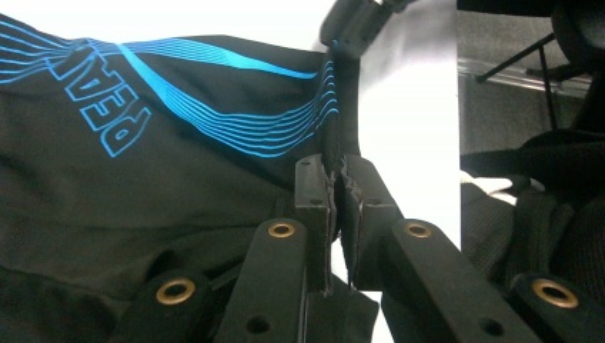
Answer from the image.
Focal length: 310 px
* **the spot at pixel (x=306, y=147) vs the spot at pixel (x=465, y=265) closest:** The spot at pixel (x=465, y=265)
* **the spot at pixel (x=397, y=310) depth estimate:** 68 millimetres
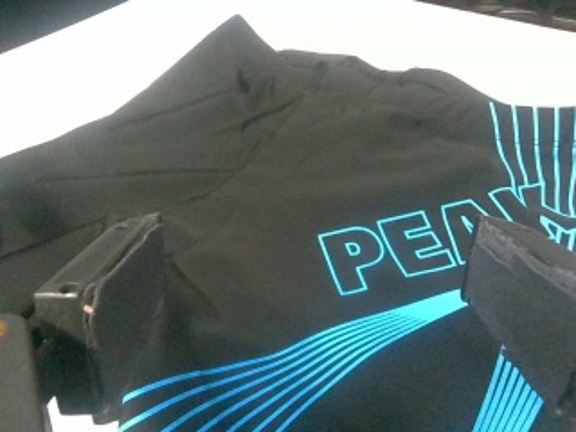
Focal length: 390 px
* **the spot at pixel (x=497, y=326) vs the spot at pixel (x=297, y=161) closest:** The spot at pixel (x=497, y=326)
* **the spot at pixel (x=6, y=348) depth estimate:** 55 millimetres
